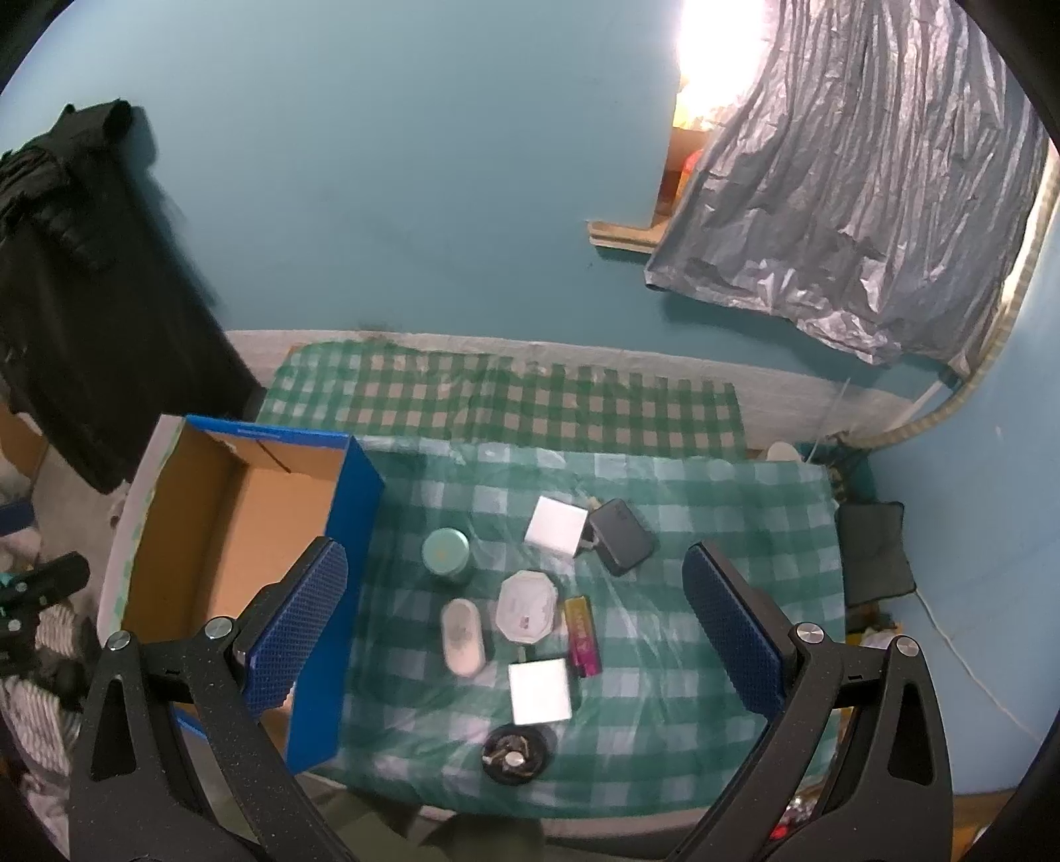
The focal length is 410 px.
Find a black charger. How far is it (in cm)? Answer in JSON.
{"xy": [619, 536], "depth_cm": 36.2}
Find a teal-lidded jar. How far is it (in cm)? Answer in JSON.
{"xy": [447, 554], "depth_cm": 33.2}
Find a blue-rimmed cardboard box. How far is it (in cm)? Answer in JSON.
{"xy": [224, 530], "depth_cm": 39.3}
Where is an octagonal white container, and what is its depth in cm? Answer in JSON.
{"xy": [528, 604], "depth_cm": 34.7}
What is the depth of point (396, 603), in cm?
36.4
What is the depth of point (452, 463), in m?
0.44
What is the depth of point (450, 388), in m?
0.90
